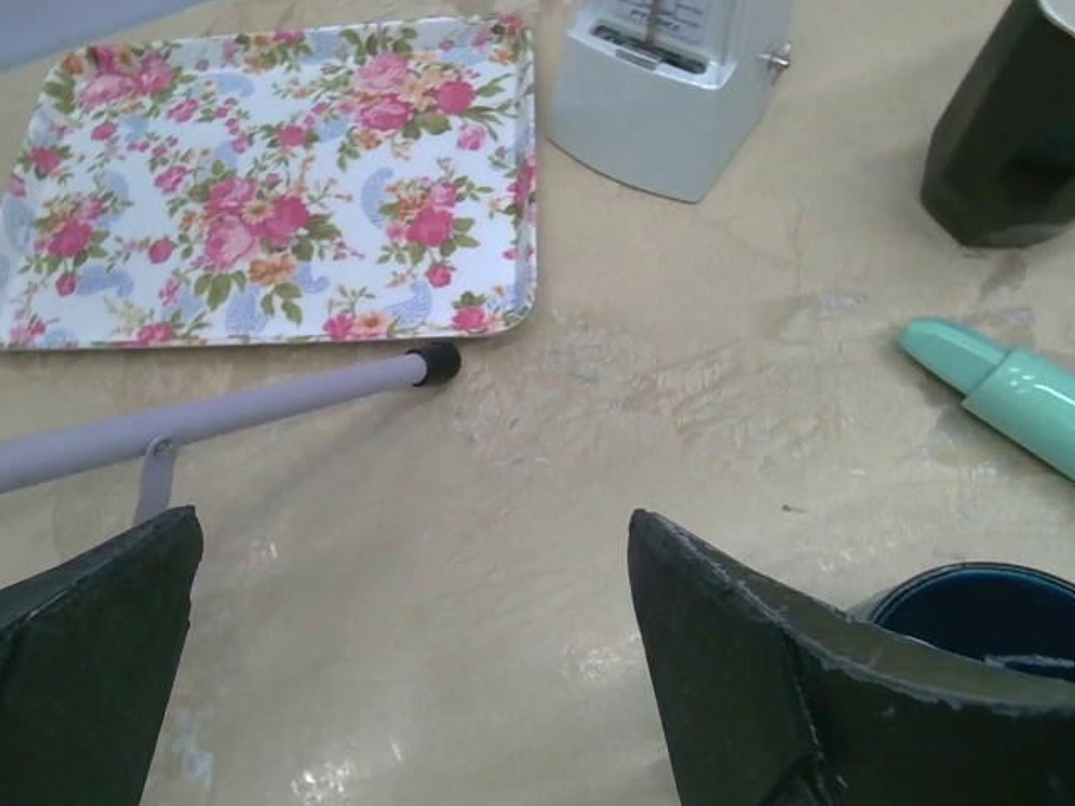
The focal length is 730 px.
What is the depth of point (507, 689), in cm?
28.3
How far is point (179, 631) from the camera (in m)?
0.137
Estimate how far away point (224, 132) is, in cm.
41.9
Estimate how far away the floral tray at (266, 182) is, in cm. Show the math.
Actual size ≈ 29.9 cm
Edges: (6, 193), (537, 174)
Size in the image = √((537 − 6)² + (193 − 174)²) = 531 px
Distance from the camera = focal length × actual size / size in the image = 730 × 29.9 / 531 = 41.1 cm
